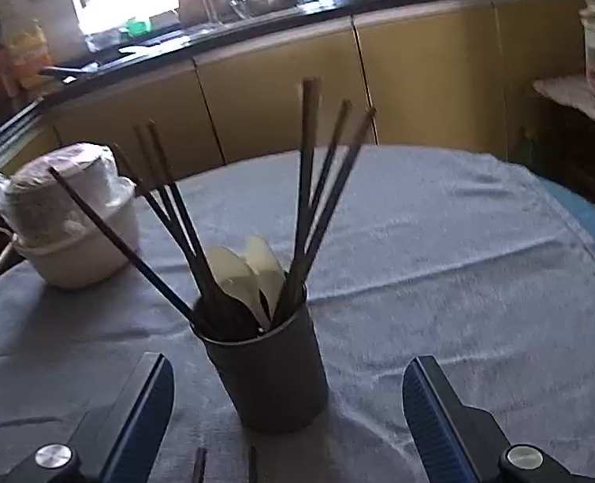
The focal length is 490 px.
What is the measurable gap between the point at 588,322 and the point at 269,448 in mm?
282

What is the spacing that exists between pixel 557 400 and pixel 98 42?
182.7 centimetres

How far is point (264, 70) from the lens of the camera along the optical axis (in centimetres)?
120.7

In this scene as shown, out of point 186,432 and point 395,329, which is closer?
point 186,432

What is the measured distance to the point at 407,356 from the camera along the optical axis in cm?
38.4

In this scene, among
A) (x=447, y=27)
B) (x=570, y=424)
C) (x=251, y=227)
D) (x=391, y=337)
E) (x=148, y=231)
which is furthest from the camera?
(x=447, y=27)

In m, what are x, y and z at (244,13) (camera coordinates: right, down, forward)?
(-0.160, -0.702, 1.373)

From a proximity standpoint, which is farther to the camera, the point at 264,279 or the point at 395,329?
the point at 395,329

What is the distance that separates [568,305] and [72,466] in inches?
16.32

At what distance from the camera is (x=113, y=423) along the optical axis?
91mm

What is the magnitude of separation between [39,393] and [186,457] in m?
0.201

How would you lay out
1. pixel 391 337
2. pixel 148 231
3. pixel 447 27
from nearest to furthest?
pixel 391 337 < pixel 148 231 < pixel 447 27

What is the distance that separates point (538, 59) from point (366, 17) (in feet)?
1.809

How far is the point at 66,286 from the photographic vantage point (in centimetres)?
58.1

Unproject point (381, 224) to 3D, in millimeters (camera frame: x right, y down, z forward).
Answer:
(98, -19, 560)

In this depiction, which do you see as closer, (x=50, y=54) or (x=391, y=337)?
(x=391, y=337)

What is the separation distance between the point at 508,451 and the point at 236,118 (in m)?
1.253

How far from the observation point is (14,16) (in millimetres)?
1471

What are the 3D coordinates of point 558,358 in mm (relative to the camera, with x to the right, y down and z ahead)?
(207, 93, 337)

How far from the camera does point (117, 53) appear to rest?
51.08 inches

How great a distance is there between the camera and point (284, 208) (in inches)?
25.56

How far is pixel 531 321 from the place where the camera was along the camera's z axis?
0.378 meters

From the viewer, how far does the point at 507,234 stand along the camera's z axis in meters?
0.485
